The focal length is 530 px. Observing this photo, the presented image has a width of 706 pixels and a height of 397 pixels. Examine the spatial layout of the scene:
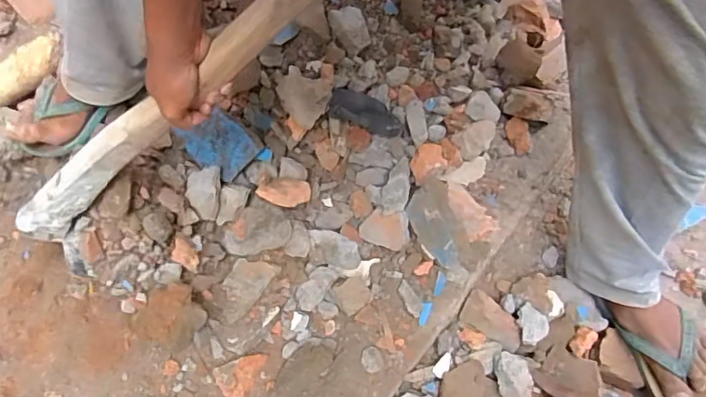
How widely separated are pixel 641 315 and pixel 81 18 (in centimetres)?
86.8

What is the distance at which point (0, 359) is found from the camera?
0.744 m

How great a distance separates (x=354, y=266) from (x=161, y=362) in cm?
30.9

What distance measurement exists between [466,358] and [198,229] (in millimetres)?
454

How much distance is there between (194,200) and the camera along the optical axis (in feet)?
2.599

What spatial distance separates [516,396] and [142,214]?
1.978 feet

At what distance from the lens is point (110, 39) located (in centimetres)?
66.2

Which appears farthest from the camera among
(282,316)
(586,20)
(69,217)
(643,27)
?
(282,316)

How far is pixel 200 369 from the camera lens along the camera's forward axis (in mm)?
753

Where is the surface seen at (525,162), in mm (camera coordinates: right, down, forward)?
(279, -58, 850)

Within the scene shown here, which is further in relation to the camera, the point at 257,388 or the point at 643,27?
the point at 257,388

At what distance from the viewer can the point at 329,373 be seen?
74.1cm

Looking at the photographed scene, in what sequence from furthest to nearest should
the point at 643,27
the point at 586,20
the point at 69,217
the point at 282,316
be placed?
the point at 282,316 → the point at 69,217 → the point at 586,20 → the point at 643,27

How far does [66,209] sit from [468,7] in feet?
2.260

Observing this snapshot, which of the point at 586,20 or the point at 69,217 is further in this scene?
the point at 69,217

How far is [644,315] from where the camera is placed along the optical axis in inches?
31.37

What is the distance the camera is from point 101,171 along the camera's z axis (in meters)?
0.639

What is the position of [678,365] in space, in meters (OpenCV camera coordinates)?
(0.454, 0.233, 0.736)

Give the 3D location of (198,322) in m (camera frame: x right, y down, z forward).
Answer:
(-0.211, 0.170, 0.723)

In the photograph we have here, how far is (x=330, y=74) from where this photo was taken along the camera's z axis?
0.824 m

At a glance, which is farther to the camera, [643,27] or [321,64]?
[321,64]

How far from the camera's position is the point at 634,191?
0.663 meters

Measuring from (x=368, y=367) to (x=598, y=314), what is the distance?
1.273 feet
